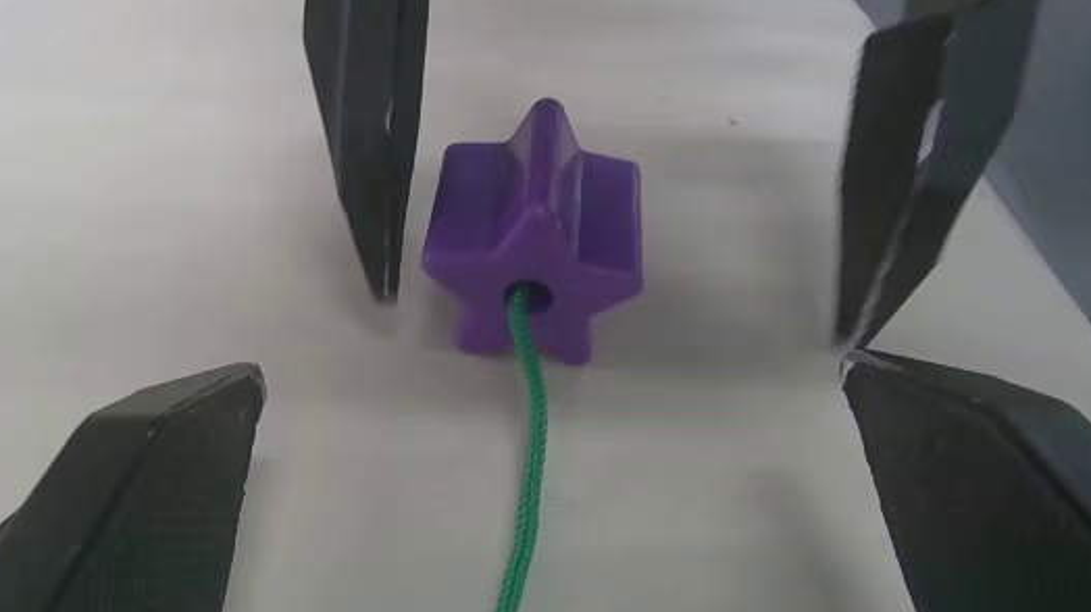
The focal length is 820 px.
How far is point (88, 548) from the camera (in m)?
0.061
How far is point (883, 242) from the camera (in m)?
0.118
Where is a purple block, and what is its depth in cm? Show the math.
Position in the image: (534, 257)
Edge pixels: (432, 217), (641, 241)
Size in pixels = √((641 - 432)² + (241 - 217)²) = 210 px
True size ≈ 3.1 cm
Distance from the camera = focal length · true size / size in pixels = 820 · 3.1 / 210 = 12.1 cm
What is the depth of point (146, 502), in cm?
6.9
